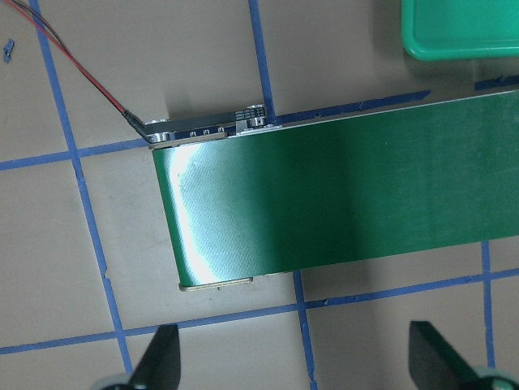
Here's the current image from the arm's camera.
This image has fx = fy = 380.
If the end effector should aim straight at the dark green conveyor belt at (422, 178), what in-plane move is needed? No need to be exact. Answer: 15cm right, 5cm up
Should the jaws be shifted right to match up with the green tray at (440, 28)? (Y/N) Answer: Y
Which vertical way does the arm shift, in its camera's picture, to aim straight at the green tray at (440, 28)? Answer: Up
